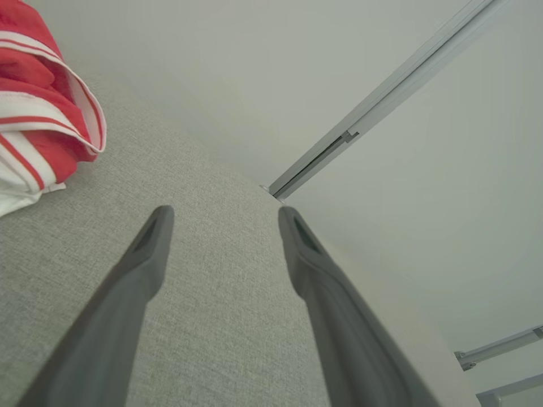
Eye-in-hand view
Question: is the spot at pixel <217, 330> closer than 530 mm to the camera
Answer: Yes

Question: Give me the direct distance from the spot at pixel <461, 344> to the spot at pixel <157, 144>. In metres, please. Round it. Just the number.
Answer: 1.34

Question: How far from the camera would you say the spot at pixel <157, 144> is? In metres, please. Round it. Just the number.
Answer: 0.32

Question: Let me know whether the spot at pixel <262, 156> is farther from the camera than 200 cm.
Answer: No

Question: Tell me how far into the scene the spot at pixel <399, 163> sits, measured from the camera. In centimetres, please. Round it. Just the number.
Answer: 75

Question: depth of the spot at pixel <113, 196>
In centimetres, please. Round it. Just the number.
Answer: 22

